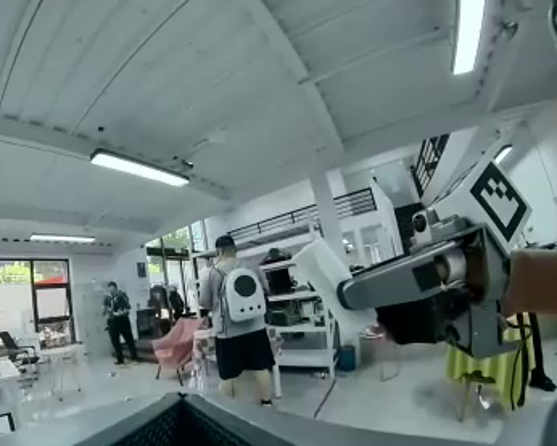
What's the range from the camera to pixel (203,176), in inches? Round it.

Approximately 138 in

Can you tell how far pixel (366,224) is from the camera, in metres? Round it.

Approximately 8.92 m

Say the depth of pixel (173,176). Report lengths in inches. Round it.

Approximately 99 in

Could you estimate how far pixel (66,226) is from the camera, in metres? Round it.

Approximately 3.22 m

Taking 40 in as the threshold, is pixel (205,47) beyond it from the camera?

Yep

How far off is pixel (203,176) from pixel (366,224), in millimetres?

Approximately 6831 mm

